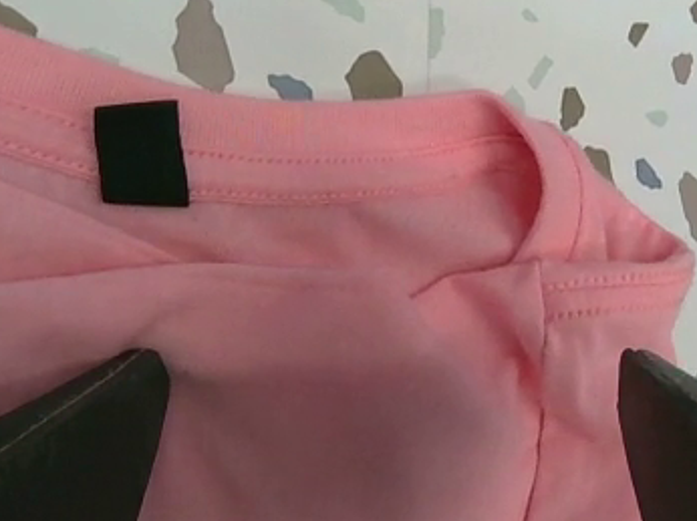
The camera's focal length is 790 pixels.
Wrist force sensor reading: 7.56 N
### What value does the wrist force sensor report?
7.56 N.

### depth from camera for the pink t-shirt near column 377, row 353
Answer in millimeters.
166 mm

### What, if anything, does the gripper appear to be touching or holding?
The pink fabric garment.

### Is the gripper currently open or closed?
The gripper is open, with its two fingers spread apart.

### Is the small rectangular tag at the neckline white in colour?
No, the tag is black.

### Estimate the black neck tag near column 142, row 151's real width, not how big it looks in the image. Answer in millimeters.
15 mm

